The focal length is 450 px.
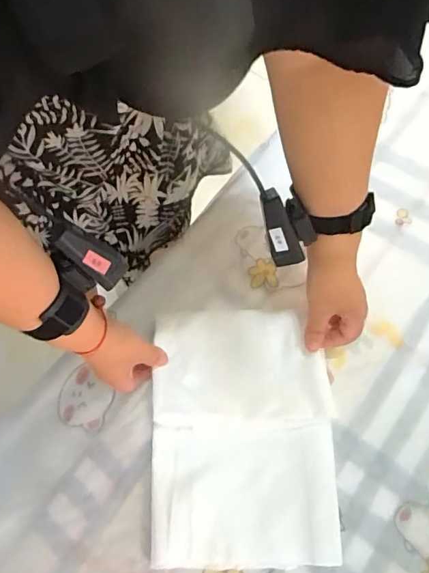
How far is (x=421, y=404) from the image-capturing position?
539 millimetres

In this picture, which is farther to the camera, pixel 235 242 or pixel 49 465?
pixel 235 242

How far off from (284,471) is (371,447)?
0.110 metres

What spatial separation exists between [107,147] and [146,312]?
0.216m

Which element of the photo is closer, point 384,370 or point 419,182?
point 384,370

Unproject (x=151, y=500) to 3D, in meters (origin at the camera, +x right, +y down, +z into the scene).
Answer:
(-0.069, 0.235, 0.488)

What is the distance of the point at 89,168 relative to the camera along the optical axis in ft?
1.679

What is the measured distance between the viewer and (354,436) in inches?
20.64

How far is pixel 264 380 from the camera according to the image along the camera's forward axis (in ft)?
1.705

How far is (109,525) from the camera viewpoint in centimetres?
48.6

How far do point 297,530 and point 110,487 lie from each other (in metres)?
0.210

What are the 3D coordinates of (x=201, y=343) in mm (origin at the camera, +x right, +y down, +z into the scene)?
(-16, 68, 536)

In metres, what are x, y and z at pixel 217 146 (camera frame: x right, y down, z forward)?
(0.004, -0.214, 0.686)

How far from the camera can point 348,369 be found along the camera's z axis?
1.831ft

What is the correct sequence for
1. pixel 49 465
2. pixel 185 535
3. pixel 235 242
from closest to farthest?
pixel 185 535, pixel 49 465, pixel 235 242

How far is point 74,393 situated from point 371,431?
36.0 centimetres

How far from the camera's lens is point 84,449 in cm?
52.1

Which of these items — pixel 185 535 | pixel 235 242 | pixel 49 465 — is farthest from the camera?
pixel 235 242

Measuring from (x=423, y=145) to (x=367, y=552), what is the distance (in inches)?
21.89

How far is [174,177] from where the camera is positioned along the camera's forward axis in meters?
0.613

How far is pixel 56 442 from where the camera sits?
526mm

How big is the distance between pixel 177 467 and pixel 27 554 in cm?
18.2

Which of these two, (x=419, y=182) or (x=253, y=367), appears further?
(x=419, y=182)
